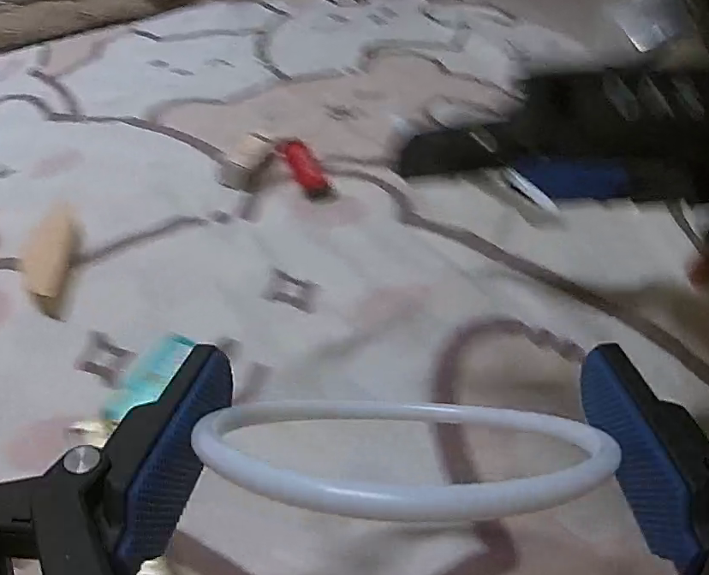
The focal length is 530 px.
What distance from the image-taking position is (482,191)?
0.339 metres

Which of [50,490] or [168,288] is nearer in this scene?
[50,490]

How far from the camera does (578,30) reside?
2.148ft

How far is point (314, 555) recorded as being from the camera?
0.163 meters

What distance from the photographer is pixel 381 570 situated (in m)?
0.158

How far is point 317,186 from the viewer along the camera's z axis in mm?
330

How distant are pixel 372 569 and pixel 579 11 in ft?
2.923

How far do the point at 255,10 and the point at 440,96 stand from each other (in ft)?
1.211

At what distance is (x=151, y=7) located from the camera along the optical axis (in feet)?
2.323

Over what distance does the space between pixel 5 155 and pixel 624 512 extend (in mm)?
493

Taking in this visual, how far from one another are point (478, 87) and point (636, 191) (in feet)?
1.065

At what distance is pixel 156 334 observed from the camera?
0.789 feet

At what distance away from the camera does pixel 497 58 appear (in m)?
0.547

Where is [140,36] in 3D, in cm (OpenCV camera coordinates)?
(-28.8, -31.5, 59.0)

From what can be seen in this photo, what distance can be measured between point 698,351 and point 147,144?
40.4 centimetres

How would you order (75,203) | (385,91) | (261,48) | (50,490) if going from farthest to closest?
(261,48)
(385,91)
(75,203)
(50,490)

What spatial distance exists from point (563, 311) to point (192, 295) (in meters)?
0.188

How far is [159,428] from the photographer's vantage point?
3.47 inches

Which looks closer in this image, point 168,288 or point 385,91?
point 168,288

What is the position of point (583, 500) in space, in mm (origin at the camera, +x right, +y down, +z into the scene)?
(82, 82, 172)

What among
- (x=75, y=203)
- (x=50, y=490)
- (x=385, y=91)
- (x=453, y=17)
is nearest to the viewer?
(x=50, y=490)

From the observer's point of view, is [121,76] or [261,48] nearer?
[121,76]

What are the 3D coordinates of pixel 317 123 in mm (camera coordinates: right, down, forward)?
(-32, -135, 422)
